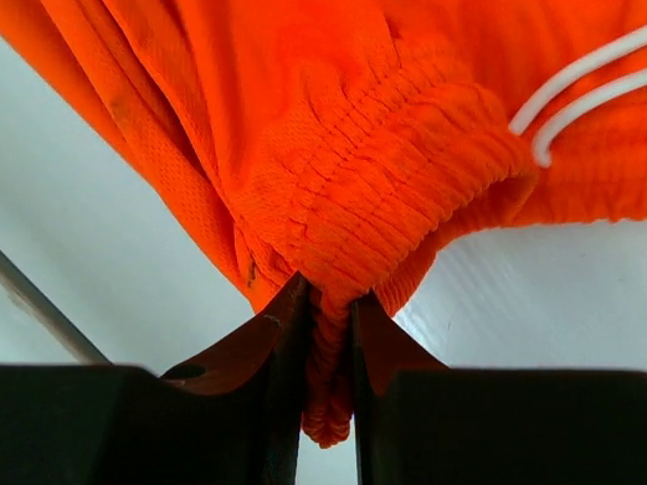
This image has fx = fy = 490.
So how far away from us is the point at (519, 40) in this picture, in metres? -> Roughly 0.175 metres
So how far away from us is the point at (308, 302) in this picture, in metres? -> Roughly 0.126 metres
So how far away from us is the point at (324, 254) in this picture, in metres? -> Roughly 0.131 metres
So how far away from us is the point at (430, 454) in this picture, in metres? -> Roughly 0.032 metres
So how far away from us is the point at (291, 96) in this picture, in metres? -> Roughly 0.165 metres
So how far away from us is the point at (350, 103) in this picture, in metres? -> Roughly 0.156 metres
